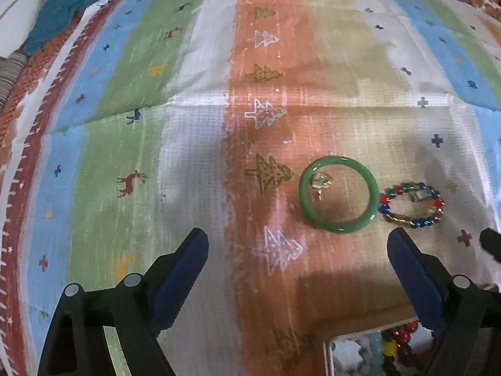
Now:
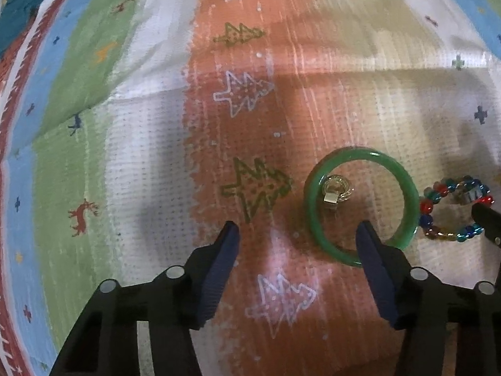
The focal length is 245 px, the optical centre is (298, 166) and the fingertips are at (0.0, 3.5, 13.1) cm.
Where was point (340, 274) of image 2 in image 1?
[320, 237]
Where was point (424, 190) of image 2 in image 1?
[385, 189]
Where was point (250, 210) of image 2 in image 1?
[263, 186]
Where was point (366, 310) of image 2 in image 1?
[338, 268]
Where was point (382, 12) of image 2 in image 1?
[367, 64]
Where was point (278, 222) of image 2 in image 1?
[281, 195]
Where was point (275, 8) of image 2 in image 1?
[290, 57]
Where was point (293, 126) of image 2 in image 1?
[296, 138]
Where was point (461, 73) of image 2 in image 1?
[424, 110]
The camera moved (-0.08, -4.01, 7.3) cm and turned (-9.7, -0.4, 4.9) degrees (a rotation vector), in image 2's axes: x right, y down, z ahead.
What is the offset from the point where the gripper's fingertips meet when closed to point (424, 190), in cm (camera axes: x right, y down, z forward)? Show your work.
In image 1: (385, 189)
Lens distortion: large, but it has little effect on this depth
Corrected for the turn = (385, 189) rotated by (9.7, 0.4, -4.9) degrees = (387, 140)
Disparity in y = 140 - 190 = -50 px
Pixels from centre = 140 - 166 = -26 px
Depth = (focal length * move down - pixels from centre * move ahead) / disparity = (245 * (-4.01) - (-26) * 7.3) / (-50) = (-982.45 - (-189.8)) / (-50) = -792.65 / (-50) = 15.9 cm
Right of the camera ≈ 9.1 cm
Down from the camera ≈ 1.8 cm
Offset = (right, down, depth) - fingertips = (9.1, 1.8, 15.9) - (0.0, 3.5, 13.1) = (9.1, -1.7, 2.8) cm
Between the fingers? no
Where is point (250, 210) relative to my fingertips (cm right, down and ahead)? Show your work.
In image 1: (263, 186)
Lens distortion: small
Corrected for the turn = (263, 186) rotated by (9.7, 0.4, -4.9) degrees = (265, 147)
Disparity in y = 147 - 210 = -63 px
Pixels from centre = 147 - 166 = -19 px
Depth = (focal length * move down - pixels from centre * move ahead) / disparity = (245 * (-4.01) - (-19) * 7.3) / (-63) = (-982.45 - (-138.7)) / (-63) = -843.75 / (-63) = 13.4 cm
Right of the camera = (x - centre x) * depth / focal length = (250 - 298) * 13.4 / 245 = -2.6 cm
Down from the camera = (y - centre y) * depth / focal length = (210 - 166) * 13.4 / 245 = 2.4 cm
Offset = (right, down, depth) - fingertips = (-2.6, 2.4, 13.4) - (0.0, 3.5, 13.1) = (-2.6, -1.1, 0.3) cm
Between the fingers? maybe
